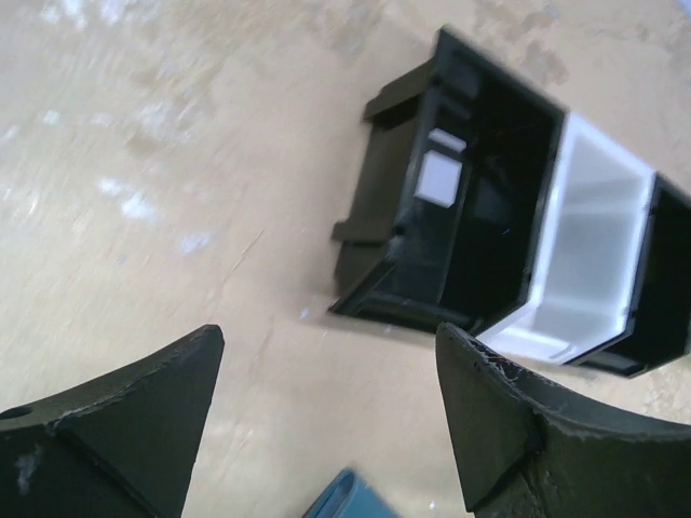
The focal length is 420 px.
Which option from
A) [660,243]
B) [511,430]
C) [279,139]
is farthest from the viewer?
[660,243]

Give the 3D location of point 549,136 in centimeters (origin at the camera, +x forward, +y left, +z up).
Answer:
(29.1, -13.8, 8.8)

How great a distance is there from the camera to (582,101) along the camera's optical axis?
42.4cm

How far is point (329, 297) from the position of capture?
0.300 m

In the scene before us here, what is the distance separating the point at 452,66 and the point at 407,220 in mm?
103

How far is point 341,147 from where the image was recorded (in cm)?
29.8

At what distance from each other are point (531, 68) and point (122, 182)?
1.181 ft

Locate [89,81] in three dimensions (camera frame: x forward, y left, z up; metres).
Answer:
(0.224, 0.142, 0.098)

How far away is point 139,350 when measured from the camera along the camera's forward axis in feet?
0.800

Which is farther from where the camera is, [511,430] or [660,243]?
[660,243]

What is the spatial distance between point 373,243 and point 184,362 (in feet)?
0.511

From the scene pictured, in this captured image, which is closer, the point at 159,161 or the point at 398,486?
the point at 159,161

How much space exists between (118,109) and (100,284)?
3.86 inches

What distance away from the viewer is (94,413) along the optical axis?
7.2 cm

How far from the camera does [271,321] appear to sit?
0.921 feet

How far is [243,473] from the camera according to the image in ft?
0.909

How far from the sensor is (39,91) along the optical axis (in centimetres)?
21.5

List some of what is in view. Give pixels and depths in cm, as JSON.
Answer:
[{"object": "black-and-white tray", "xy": [373, 205], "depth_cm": 26.7}]
